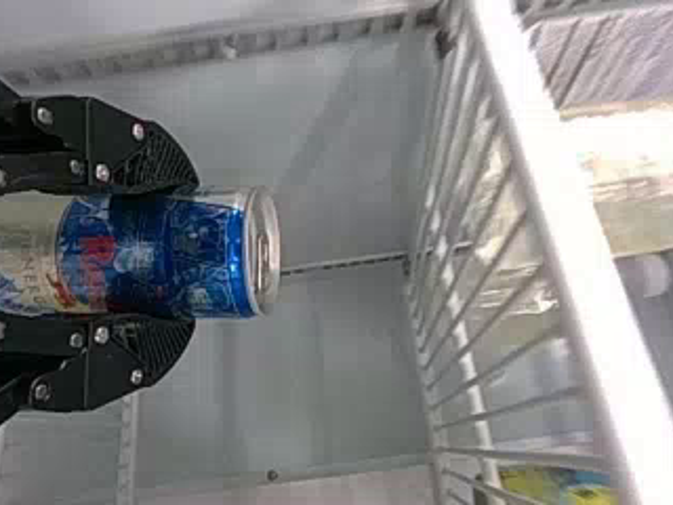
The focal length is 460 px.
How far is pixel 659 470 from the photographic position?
90 mm

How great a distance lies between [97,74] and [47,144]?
11.0 centimetres

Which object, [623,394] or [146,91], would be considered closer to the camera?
[623,394]

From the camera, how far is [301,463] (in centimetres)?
42.4

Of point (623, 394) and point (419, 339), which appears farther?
point (419, 339)

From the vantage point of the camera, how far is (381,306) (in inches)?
18.29

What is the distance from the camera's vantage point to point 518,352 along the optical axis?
0.521ft

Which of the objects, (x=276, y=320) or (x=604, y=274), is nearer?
(x=604, y=274)

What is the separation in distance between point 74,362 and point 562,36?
24.4 cm

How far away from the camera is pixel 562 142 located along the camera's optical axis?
0.398ft

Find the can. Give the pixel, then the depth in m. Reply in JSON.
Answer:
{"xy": [202, 253], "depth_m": 0.146}

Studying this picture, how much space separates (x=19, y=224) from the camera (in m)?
0.153

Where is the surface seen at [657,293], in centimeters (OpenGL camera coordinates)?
(21.3, -2.7, -30.0)

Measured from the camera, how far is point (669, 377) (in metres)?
0.428

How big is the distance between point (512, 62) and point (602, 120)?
5.0 centimetres

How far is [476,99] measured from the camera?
0.519 ft

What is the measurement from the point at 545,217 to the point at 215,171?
22.2 centimetres

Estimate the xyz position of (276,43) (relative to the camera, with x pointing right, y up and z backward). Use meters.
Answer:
(-0.027, 0.093, -0.202)
